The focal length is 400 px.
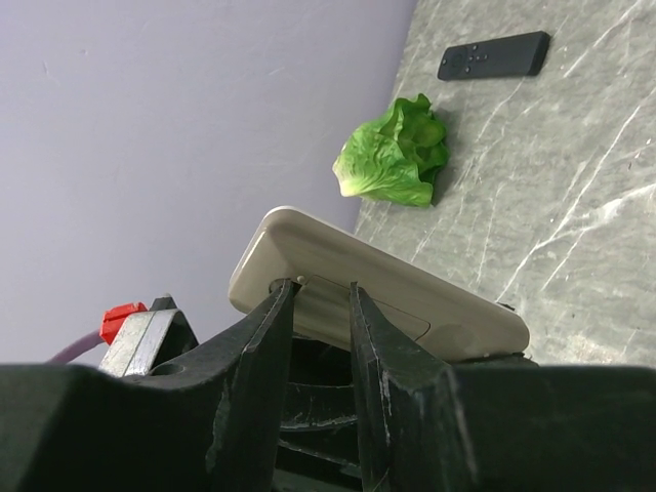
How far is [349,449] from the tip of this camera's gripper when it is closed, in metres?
0.077

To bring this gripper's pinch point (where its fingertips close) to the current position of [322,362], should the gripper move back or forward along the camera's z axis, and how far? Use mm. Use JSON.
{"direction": "forward", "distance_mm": 57}

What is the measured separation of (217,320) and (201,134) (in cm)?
29.6

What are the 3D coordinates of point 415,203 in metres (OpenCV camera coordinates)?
(0.094, -0.047, 0.475)

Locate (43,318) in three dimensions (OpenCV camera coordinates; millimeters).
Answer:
(-427, 109, 582)

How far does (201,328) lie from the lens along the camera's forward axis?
2.169ft

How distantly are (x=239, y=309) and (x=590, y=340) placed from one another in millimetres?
259

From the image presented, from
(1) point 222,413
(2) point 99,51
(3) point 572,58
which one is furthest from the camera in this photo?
(2) point 99,51

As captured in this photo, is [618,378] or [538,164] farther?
[538,164]

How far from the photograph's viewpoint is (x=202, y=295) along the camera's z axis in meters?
0.646

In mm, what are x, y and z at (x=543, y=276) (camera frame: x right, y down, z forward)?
(172, 27, 332)

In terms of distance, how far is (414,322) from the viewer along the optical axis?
0.559 ft

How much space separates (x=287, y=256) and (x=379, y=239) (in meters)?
0.439

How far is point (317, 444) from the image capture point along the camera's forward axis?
17.1 centimetres

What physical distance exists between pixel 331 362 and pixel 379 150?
29.4 centimetres

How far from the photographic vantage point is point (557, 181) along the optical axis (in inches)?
13.15

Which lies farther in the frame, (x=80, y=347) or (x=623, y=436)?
(x=80, y=347)

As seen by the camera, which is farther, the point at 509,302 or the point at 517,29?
the point at 517,29

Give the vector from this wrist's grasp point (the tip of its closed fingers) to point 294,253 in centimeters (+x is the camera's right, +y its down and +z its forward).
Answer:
(-1.0, -1.5, 0.0)

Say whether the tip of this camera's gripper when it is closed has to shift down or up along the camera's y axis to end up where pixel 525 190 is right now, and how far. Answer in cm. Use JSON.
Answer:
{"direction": "up", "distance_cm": 6.7}

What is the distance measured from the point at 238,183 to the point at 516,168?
0.401m

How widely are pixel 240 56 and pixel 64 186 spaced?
302 millimetres

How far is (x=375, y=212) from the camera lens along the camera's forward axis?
1.981ft

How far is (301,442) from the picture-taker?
0.554ft

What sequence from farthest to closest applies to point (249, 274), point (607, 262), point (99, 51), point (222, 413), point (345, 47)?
point (345, 47) → point (99, 51) → point (607, 262) → point (249, 274) → point (222, 413)

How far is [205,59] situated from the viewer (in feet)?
1.833

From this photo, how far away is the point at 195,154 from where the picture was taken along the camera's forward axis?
0.588 meters
